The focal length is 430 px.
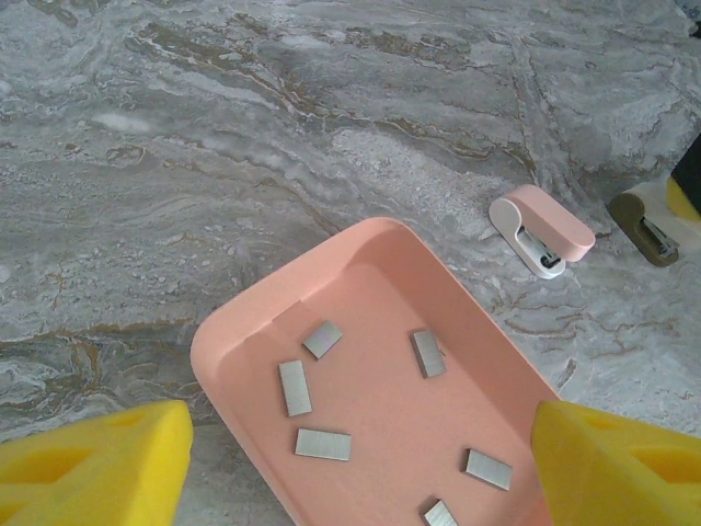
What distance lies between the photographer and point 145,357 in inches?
8.43

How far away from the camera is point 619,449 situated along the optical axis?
0.07 metres

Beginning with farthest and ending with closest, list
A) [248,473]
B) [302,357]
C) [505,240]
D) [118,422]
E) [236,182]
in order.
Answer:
[505,240], [236,182], [302,357], [248,473], [118,422]

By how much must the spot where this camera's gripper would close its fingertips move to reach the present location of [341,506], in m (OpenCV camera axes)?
(-0.008, 0.081, 0.112)

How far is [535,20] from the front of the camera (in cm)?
44.6

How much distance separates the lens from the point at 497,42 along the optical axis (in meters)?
0.41

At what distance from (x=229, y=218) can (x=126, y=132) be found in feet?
0.29

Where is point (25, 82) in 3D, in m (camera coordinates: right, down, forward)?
(-0.206, -0.113, 0.265)

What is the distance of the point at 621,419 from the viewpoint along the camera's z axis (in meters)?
0.08

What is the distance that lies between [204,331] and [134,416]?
10.7 cm

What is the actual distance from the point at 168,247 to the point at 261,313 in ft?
0.22

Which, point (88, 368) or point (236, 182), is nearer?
point (88, 368)

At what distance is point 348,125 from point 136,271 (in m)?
0.18

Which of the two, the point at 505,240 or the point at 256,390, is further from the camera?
the point at 505,240

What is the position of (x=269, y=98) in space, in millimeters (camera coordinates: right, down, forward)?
(-62, -119, 309)

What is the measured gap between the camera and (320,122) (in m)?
0.31

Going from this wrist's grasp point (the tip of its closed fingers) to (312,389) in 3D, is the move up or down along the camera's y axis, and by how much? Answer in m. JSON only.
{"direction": "down", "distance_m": 0.031}

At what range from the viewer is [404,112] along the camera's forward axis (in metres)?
0.34

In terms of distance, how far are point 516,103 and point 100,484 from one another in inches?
15.78

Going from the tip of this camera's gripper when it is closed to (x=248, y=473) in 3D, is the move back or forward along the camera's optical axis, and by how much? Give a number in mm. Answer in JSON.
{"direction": "forward", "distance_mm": 110}

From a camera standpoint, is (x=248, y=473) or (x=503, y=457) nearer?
(x=248, y=473)

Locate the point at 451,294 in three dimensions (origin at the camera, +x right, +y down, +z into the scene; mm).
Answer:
(52, 16, 232)

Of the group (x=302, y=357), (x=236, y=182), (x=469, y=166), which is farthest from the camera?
(x=469, y=166)

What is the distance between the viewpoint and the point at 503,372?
229 millimetres

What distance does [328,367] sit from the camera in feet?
0.76

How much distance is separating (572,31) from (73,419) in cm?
54.8

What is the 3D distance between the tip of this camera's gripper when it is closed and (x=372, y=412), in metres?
0.14
